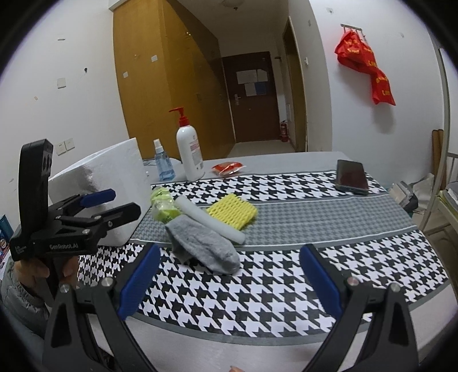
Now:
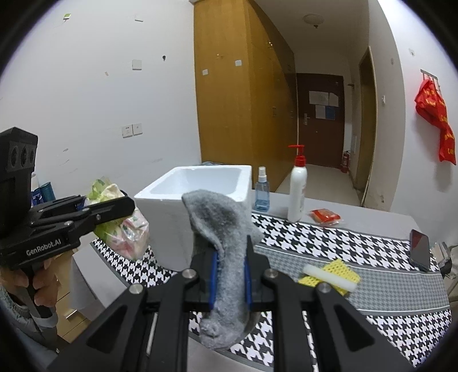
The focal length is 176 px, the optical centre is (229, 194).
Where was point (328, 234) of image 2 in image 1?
[228, 182]
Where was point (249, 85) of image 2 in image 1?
[166, 77]
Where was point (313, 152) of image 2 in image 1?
[250, 129]
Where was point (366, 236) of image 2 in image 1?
[276, 175]
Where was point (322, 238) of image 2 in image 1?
[221, 187]
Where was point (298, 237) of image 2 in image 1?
[195, 192]
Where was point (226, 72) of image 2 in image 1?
[144, 70]
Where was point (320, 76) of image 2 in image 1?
[246, 56]
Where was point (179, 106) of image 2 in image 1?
[105, 113]
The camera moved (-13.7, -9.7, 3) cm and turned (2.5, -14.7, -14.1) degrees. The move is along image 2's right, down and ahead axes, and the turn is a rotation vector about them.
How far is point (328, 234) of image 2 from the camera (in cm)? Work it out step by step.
In image 1: (228, 182)
Lens distortion: too large to triangulate
Estimated depth ≈ 38.1 cm
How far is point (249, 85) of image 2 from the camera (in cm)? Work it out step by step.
In image 1: (166, 77)
Lens distortion: too large to triangulate
Estimated depth ≈ 127.6 cm
